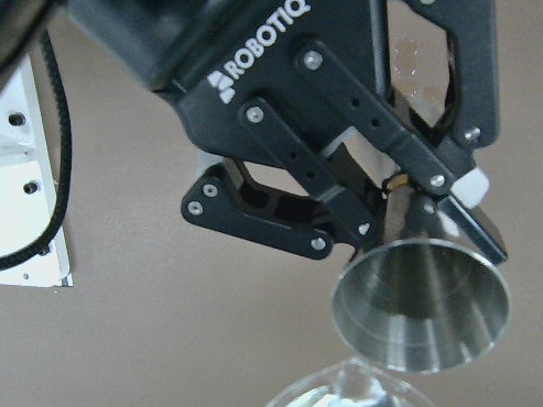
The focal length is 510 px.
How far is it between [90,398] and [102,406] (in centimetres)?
1.5

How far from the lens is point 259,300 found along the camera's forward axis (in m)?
0.454

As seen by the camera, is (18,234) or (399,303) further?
(18,234)

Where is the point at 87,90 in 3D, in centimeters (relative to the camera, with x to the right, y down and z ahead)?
(-15.5, -9.5, 44.2)

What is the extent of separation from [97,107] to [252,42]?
32.1cm

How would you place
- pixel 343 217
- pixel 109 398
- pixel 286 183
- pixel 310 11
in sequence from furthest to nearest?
pixel 109 398 → pixel 286 183 → pixel 343 217 → pixel 310 11

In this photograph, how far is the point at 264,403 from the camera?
485mm

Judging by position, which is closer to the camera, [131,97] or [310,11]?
[310,11]

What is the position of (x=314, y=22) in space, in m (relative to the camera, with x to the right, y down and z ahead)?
(0.013, -0.053, 0.151)

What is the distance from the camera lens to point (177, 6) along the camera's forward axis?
0.138 meters

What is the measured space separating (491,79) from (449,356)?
0.275ft

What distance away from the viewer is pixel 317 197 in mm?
178

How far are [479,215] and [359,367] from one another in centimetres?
30.0

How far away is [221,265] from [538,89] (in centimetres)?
28.6

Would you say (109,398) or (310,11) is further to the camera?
(109,398)

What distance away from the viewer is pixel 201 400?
0.504 m

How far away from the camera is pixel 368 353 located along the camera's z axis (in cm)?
15.0

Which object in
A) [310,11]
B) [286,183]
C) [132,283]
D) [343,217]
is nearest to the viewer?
[310,11]

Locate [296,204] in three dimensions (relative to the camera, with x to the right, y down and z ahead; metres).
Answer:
(0.010, 0.000, 0.202)

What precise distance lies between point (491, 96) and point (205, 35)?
8.8cm

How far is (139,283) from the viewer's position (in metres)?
0.484

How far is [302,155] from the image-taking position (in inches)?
6.68

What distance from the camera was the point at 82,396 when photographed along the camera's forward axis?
54.5cm
